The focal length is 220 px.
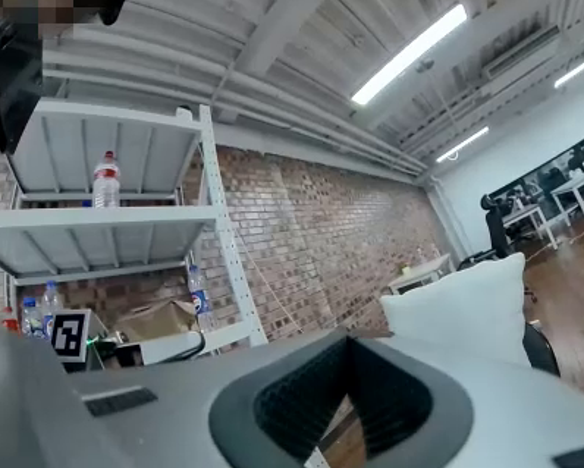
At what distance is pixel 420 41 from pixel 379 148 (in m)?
2.106

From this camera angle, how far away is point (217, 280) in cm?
142.2

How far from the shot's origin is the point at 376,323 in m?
2.012

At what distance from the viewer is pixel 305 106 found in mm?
1946

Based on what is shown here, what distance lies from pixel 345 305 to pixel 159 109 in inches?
89.43

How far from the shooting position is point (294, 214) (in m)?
2.029

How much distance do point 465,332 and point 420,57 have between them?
231.5 cm

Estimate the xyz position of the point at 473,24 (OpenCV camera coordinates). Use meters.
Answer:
(1.911, -2.422, 1.316)

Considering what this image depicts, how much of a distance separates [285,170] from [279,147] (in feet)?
1.024

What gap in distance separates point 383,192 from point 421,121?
1.631 m

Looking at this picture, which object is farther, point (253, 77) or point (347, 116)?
point (347, 116)

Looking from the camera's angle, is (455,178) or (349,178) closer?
(349,178)

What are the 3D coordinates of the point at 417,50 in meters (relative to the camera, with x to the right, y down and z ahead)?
(0.936, -1.496, 1.248)

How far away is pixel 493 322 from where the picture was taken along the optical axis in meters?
0.313

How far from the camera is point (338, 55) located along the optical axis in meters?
1.831

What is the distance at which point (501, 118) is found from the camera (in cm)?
306.2

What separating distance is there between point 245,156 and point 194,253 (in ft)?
3.716

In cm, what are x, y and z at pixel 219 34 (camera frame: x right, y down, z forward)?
(-68.4, -157.1, 142.3)

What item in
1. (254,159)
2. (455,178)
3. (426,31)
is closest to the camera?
(426,31)

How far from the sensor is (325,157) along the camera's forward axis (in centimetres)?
277.1

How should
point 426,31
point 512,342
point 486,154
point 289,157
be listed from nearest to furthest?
point 512,342 < point 426,31 < point 289,157 < point 486,154

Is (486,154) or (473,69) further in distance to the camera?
(486,154)

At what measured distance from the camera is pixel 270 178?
2.046 metres
